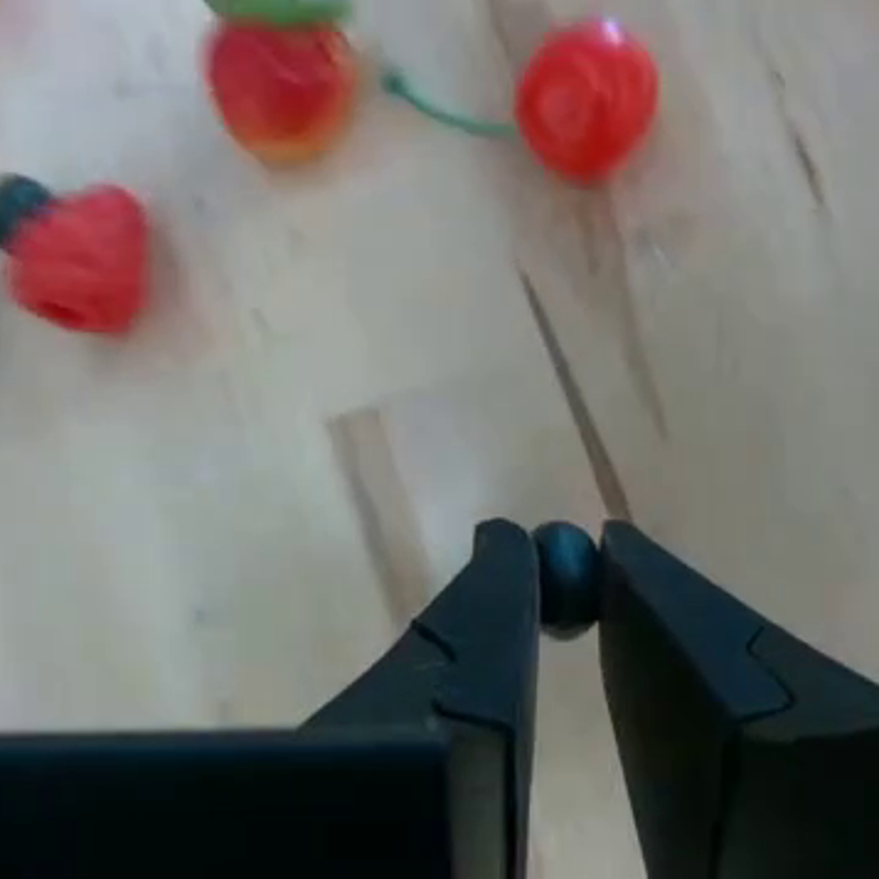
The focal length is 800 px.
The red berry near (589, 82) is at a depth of 130 mm.
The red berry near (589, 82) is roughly 23 mm across.
